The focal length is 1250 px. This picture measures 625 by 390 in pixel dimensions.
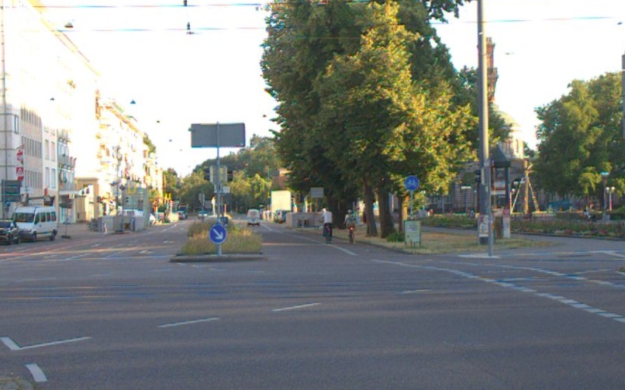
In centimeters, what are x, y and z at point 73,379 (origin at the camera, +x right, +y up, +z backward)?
(-232, -171, -1205)

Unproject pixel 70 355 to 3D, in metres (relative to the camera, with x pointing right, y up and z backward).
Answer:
(-2.74, -1.73, -14.04)

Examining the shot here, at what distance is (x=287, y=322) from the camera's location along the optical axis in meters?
17.8

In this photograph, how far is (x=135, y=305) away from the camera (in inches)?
809

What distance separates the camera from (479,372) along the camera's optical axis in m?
12.6

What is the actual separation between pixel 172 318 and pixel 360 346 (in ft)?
13.6

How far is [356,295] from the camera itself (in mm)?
22800

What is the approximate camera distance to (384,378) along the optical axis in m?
12.2

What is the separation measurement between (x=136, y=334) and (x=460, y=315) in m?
5.15

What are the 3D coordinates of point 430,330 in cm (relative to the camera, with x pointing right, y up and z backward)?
(156, -171, -1666)

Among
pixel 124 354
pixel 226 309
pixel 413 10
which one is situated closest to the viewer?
pixel 124 354

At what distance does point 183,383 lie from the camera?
11844 mm

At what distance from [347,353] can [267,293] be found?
9280 mm

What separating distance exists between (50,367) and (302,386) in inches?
118

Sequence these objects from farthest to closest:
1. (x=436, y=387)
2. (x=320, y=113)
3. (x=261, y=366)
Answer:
(x=320, y=113)
(x=261, y=366)
(x=436, y=387)

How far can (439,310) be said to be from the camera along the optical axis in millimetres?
19319

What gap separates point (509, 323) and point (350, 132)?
43.5 meters

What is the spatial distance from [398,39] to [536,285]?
36.7 metres

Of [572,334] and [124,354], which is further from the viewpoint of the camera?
[572,334]

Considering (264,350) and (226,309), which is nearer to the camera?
(264,350)

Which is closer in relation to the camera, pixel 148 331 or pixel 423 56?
pixel 148 331

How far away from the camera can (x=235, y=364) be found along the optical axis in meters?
13.4

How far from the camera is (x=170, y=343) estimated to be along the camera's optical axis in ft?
49.8
